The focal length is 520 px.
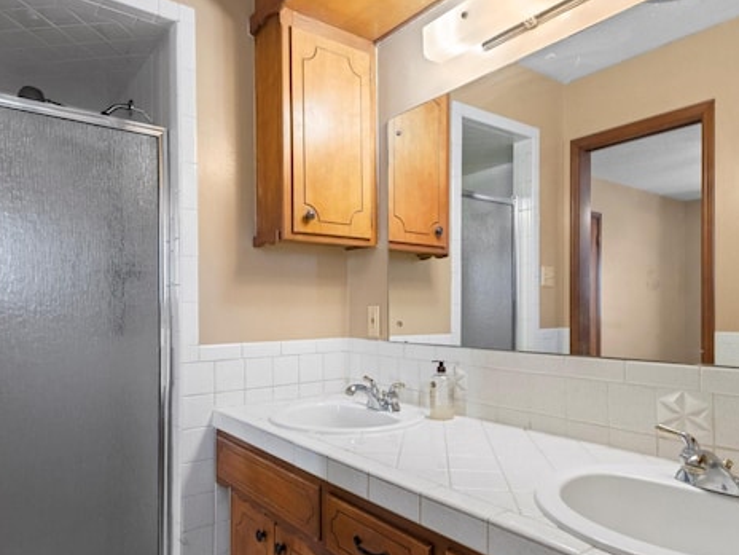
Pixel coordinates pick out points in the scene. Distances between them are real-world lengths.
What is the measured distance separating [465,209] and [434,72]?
489 mm

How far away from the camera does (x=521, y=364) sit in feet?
4.68

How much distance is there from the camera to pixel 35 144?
1555 mm

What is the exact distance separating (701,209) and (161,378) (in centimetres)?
160

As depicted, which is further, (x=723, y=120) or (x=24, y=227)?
(x=24, y=227)

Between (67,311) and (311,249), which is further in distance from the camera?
(311,249)

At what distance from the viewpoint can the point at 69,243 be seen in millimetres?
1583

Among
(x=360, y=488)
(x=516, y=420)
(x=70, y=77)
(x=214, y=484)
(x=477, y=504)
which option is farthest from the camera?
(x=70, y=77)

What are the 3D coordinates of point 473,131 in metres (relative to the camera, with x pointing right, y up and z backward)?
(0.32, 0.45, -1.66)

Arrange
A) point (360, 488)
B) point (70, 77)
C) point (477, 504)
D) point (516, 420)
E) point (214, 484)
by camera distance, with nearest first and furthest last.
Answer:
point (477, 504)
point (360, 488)
point (516, 420)
point (214, 484)
point (70, 77)

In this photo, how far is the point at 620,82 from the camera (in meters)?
1.30

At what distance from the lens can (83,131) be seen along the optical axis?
1.64 m

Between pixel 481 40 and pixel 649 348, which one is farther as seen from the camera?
pixel 481 40

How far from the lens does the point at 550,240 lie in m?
1.42

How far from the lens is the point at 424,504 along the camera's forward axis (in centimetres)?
90

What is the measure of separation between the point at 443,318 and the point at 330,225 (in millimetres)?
514

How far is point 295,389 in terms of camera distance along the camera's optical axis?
6.36 ft

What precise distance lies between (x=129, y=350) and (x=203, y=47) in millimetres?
1062

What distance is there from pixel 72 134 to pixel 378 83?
106cm

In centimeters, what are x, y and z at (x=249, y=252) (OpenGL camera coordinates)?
(-44, 9, -190)

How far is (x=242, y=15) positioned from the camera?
76.7 inches

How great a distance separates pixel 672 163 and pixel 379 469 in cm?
94

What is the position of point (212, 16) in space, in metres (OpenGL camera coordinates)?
(-0.55, 0.90, -1.88)
